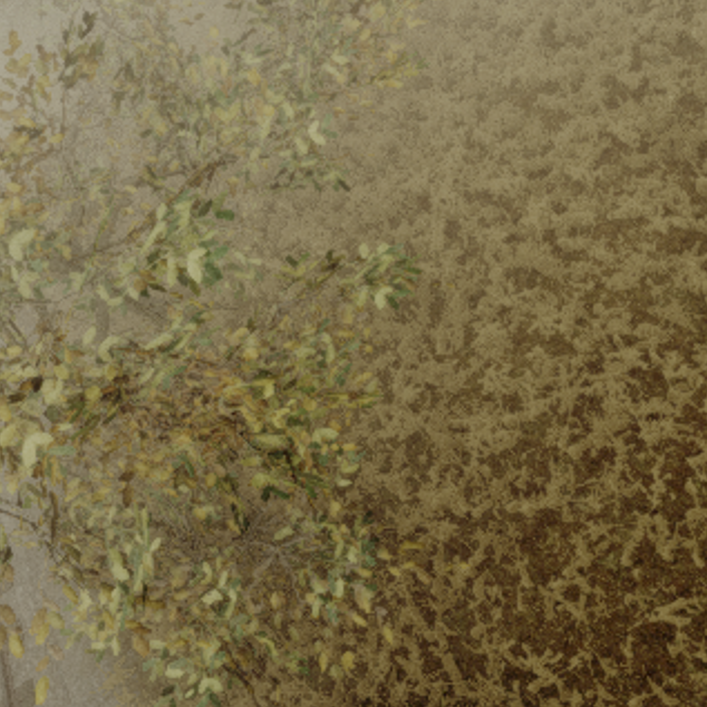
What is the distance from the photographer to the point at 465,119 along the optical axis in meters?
13.1

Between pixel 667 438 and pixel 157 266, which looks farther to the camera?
pixel 667 438

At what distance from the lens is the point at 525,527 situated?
11139 mm

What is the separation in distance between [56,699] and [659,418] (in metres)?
10.6

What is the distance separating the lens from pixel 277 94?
305 inches

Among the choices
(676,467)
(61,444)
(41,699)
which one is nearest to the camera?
(41,699)

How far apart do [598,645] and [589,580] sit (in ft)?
2.39

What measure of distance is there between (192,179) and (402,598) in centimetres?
723

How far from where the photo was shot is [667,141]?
11.3m

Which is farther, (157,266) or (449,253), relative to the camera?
(449,253)

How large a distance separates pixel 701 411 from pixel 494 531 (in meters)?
3.06

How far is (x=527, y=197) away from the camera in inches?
488

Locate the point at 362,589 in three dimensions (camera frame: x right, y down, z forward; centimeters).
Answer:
(-1, 256, 881)

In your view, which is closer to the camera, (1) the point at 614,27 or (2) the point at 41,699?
(2) the point at 41,699

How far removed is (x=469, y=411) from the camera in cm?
1188

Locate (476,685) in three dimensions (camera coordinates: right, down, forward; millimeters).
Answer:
(1423, 4164, 10710)

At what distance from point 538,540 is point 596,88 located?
717 cm

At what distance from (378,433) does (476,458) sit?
1578 millimetres

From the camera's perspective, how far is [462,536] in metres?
11.4

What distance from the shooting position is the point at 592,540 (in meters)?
10.8

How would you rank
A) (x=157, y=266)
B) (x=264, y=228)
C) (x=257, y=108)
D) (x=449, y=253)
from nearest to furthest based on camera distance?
(x=157, y=266) → (x=257, y=108) → (x=449, y=253) → (x=264, y=228)

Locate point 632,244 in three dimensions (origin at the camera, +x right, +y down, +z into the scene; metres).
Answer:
(4.05, -1.78, 11.61)

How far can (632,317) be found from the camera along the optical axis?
446 inches
